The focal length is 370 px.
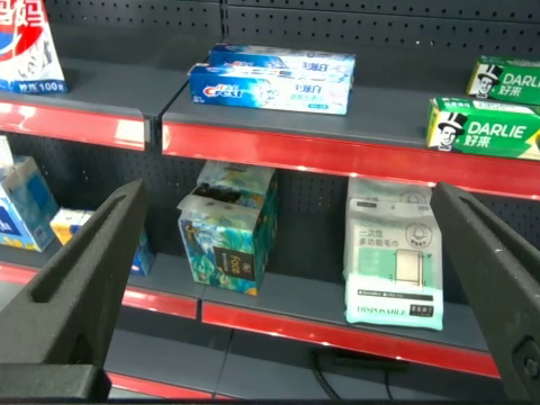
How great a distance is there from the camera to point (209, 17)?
2.113 feet

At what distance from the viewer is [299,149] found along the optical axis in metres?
0.428

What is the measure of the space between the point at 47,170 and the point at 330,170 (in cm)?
79.4

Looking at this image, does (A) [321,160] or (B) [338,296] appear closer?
(A) [321,160]

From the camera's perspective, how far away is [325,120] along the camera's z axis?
1.461 feet

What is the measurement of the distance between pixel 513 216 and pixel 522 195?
0.478m

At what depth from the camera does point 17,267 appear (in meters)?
0.742

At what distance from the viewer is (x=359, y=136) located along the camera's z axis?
418 mm

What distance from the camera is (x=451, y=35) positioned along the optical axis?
0.592 metres

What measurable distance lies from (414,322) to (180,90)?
1.822 feet

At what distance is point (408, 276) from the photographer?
683mm

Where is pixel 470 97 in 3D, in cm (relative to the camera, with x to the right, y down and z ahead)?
(26.8, -14.0, 49.6)

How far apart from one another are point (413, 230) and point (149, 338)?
74.5 centimetres

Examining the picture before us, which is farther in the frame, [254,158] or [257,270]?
[257,270]

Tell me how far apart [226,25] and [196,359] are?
798 mm

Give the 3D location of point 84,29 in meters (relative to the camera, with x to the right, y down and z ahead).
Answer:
(-0.336, -0.314, 0.670)

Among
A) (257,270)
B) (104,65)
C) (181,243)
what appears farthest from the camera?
(181,243)

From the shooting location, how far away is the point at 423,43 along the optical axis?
0.606 m

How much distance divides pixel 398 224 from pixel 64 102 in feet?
1.941

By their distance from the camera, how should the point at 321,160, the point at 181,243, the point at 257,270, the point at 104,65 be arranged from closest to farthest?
the point at 321,160 → the point at 104,65 → the point at 257,270 → the point at 181,243

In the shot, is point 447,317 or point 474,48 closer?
point 474,48

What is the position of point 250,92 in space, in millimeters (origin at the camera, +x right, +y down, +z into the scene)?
(-24, -135, 459)

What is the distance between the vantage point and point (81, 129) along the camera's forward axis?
1.534 feet
